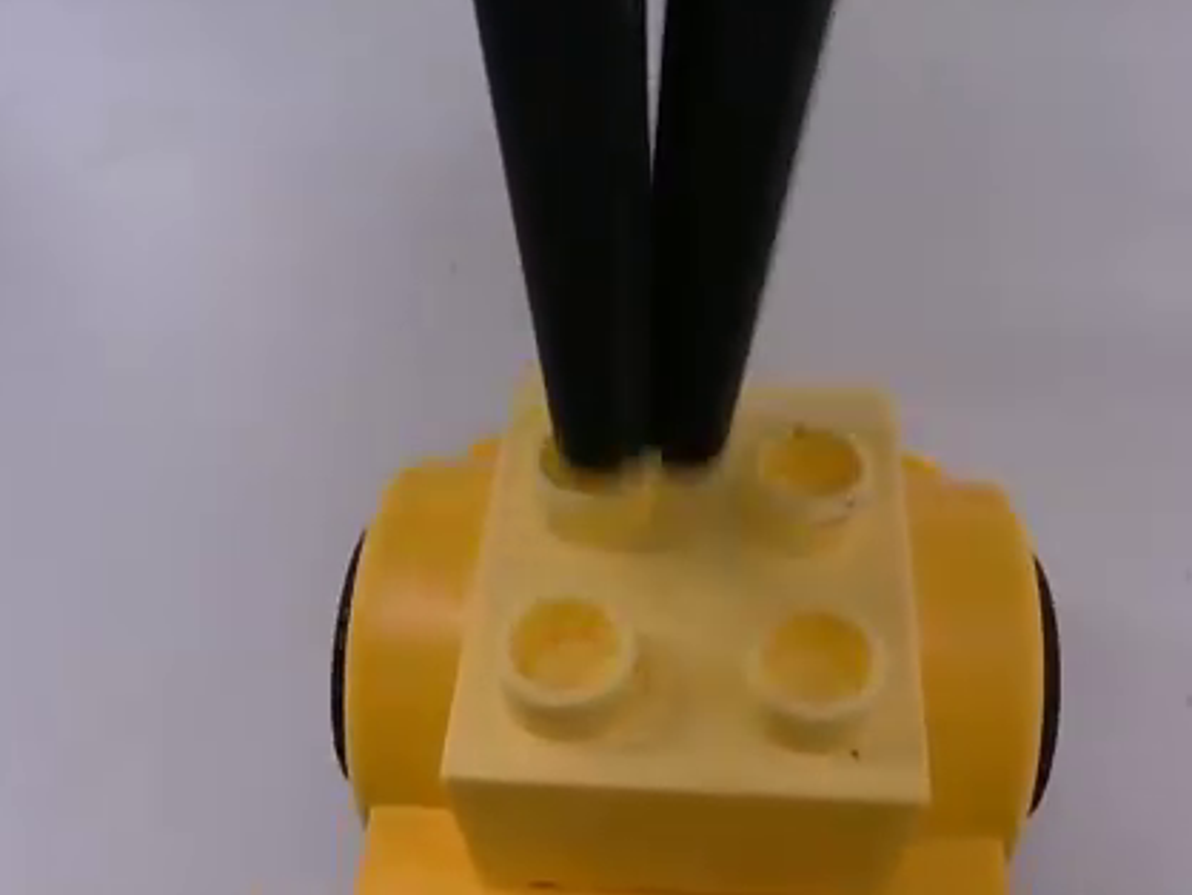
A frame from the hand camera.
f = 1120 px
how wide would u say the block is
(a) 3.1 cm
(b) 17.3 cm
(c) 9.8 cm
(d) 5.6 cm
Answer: a
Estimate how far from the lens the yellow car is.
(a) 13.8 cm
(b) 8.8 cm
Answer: b
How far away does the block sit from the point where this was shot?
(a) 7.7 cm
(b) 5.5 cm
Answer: a
